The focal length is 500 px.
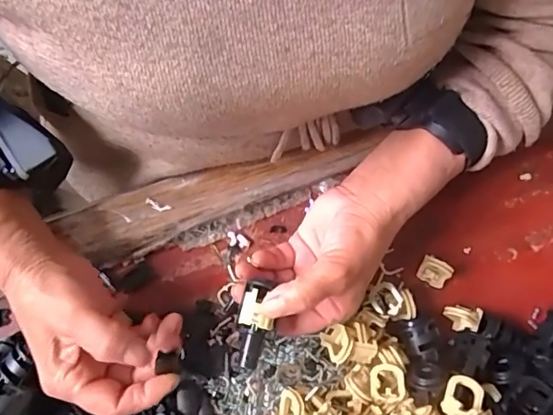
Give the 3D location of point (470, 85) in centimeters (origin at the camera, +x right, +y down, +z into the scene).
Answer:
(12.5, -7.9, 32.1)

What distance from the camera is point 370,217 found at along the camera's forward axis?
30.6 centimetres

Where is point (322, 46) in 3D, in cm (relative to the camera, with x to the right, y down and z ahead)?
(2.3, -8.0, 24.5)

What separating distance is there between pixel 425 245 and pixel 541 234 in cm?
9.6

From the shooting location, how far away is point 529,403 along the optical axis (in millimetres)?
315

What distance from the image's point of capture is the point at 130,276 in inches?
14.62

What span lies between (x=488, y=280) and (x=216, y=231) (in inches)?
8.47

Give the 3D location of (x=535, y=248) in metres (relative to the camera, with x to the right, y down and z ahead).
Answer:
(0.205, 0.032, 0.397)

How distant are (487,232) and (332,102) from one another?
195mm

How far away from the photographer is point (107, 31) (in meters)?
0.23

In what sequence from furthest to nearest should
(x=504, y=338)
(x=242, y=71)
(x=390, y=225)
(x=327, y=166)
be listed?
(x=327, y=166), (x=504, y=338), (x=390, y=225), (x=242, y=71)

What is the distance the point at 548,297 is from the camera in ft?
1.27

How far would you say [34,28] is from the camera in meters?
0.23

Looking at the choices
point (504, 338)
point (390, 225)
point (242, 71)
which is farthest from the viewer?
point (504, 338)

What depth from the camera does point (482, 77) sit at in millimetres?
322

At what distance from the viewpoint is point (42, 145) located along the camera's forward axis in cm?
32.5

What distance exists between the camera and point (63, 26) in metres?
0.23

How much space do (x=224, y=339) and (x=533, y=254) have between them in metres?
0.25

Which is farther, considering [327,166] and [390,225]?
[327,166]

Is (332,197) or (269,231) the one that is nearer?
(332,197)

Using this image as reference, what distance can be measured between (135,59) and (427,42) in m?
0.15

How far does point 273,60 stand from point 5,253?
0.20 meters

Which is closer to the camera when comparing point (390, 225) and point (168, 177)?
point (390, 225)
